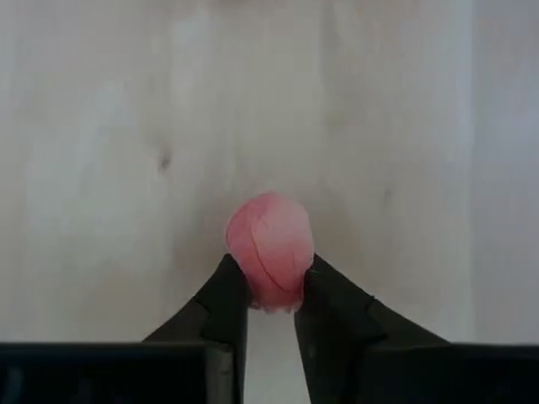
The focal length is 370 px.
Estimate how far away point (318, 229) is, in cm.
11.4
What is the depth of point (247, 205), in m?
0.104
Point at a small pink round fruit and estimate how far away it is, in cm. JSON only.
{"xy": [270, 247], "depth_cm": 9.3}
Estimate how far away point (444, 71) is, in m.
0.113
